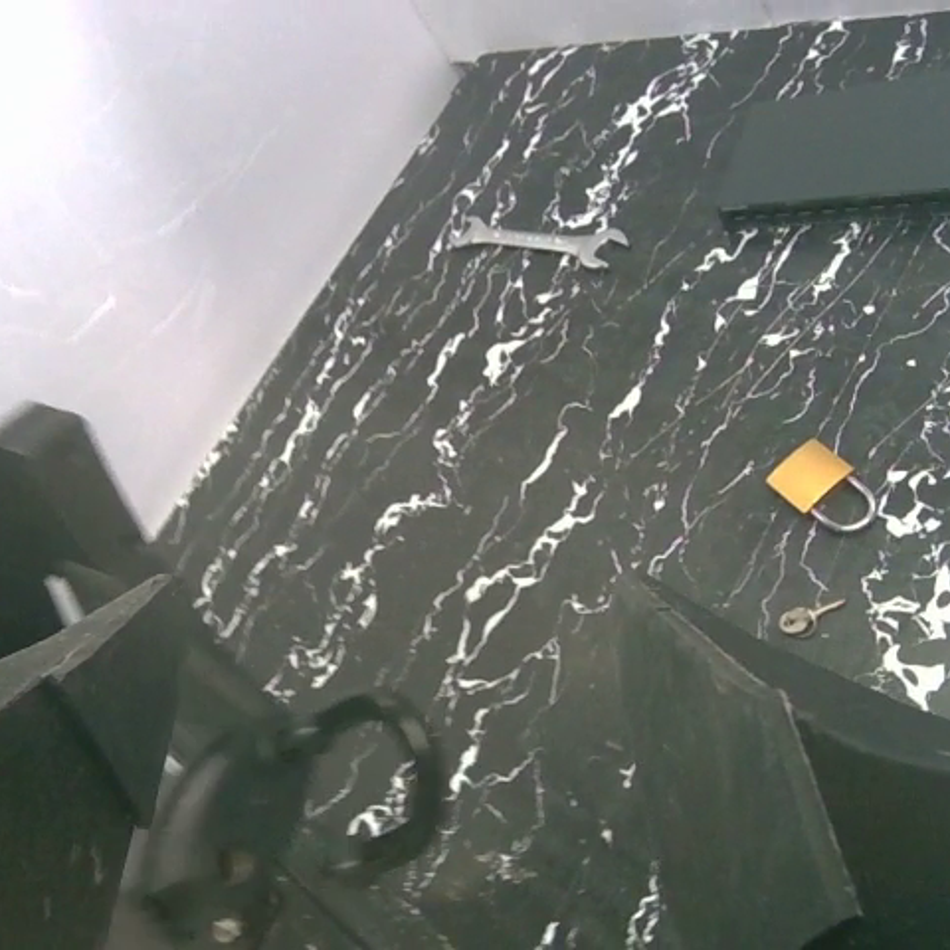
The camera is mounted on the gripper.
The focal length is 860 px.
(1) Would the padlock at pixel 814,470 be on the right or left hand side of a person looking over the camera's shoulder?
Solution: Right.
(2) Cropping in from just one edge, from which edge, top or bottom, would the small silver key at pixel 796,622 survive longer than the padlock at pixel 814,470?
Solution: Top.
